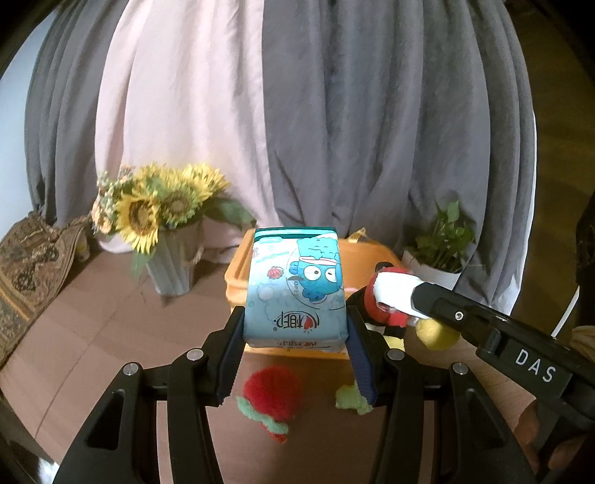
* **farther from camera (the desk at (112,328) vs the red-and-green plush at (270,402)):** the desk
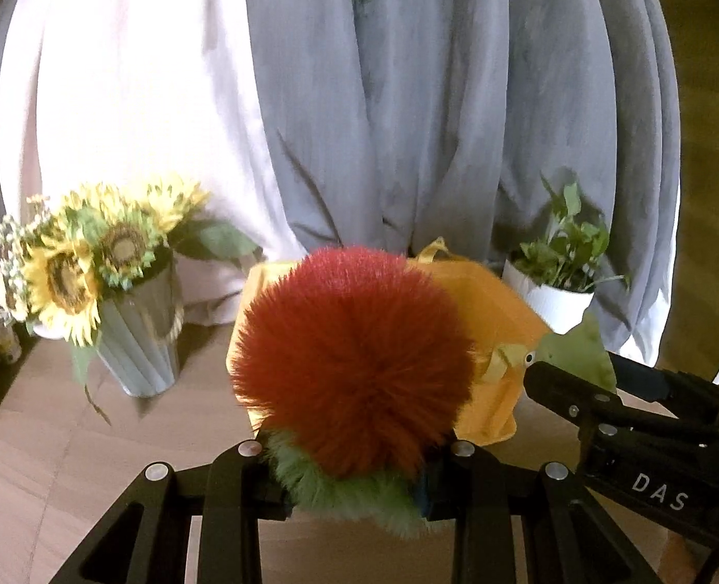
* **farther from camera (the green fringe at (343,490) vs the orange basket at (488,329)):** the orange basket
